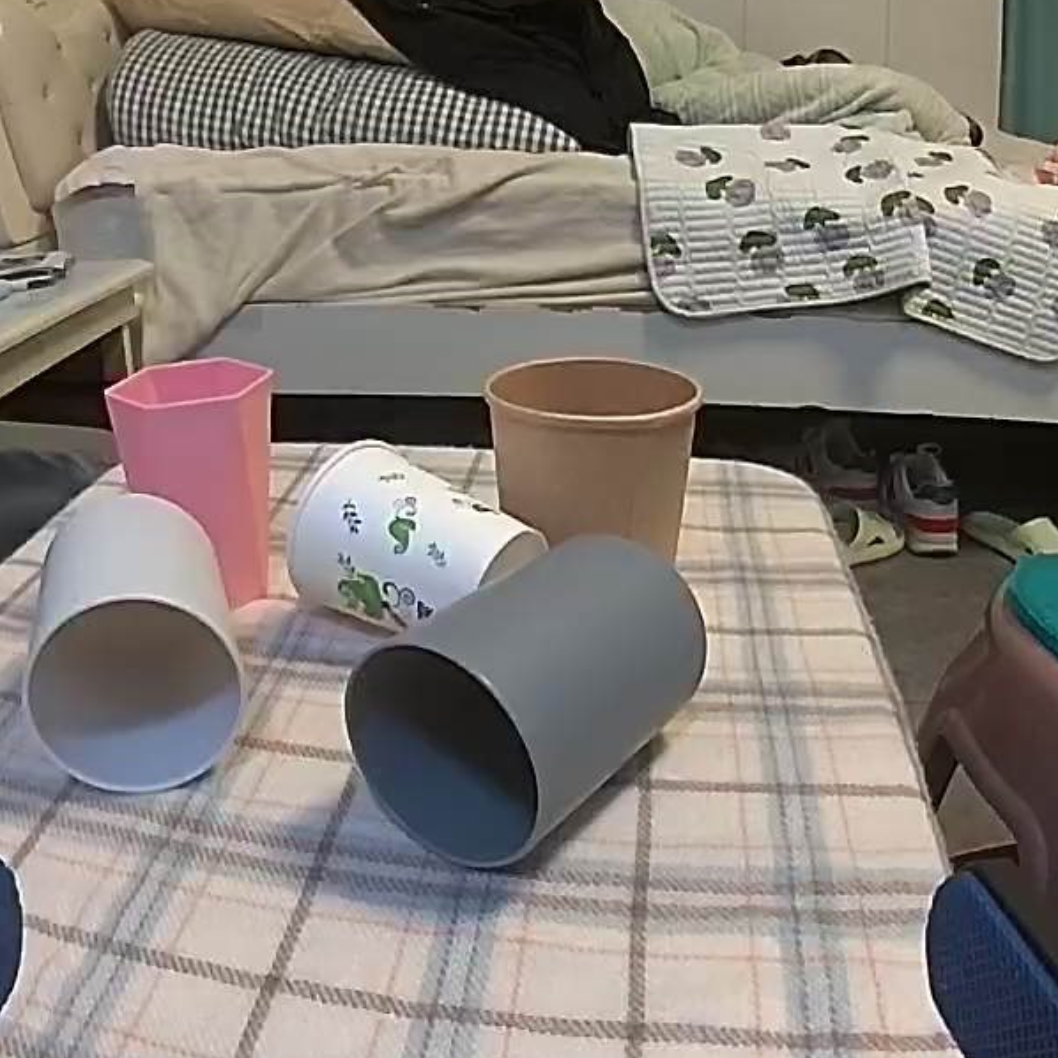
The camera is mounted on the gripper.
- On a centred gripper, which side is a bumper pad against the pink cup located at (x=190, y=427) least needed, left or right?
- Right.
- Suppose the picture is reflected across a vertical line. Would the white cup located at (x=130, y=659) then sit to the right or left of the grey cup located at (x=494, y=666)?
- Right.
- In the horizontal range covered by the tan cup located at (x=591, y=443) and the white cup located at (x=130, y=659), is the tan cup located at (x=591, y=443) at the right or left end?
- Right.
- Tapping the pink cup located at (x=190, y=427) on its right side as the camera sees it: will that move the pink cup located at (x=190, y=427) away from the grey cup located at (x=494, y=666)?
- Yes.
